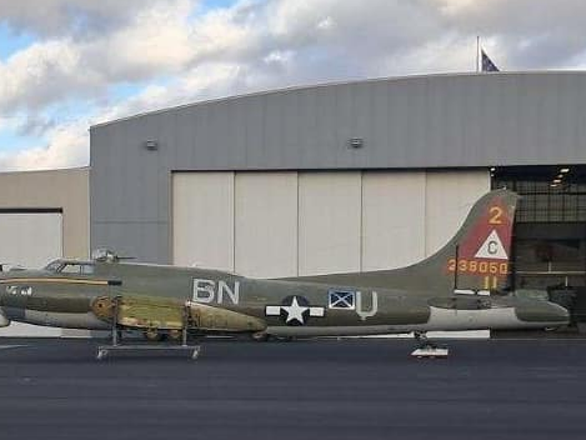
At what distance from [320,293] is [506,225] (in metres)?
5.15

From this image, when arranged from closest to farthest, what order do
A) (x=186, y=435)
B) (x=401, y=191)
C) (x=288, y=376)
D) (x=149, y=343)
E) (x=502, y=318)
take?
1. (x=186, y=435)
2. (x=288, y=376)
3. (x=502, y=318)
4. (x=149, y=343)
5. (x=401, y=191)

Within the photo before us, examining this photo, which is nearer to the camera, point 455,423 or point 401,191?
point 455,423

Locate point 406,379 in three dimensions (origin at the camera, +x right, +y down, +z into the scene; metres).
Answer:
(2.34, 3.28, 19.89)

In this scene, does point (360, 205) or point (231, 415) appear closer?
point (231, 415)

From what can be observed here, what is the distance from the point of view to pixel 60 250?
124 ft

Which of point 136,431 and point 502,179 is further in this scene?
point 502,179

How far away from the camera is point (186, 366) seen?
902 inches

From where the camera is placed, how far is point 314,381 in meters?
19.5

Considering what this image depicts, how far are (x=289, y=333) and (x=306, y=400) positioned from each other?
9269mm

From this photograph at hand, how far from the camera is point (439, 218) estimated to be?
3685cm

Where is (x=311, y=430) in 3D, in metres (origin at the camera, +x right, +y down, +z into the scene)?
(0.25, 2.86, 13.05)

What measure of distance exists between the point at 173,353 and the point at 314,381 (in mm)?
8951

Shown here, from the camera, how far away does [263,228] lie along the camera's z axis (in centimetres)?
3711

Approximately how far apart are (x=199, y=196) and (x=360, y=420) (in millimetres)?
23808

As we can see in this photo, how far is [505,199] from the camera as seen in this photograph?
25516mm

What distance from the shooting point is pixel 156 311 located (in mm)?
25260

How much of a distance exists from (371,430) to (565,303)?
36.2 m

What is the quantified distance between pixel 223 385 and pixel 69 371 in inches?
190

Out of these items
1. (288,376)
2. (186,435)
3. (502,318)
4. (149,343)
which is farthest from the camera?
(149,343)

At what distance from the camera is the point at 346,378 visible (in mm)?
20282

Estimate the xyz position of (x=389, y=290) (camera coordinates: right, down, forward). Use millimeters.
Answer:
(2514, 1848, 25290)

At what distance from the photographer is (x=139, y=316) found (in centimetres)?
2526
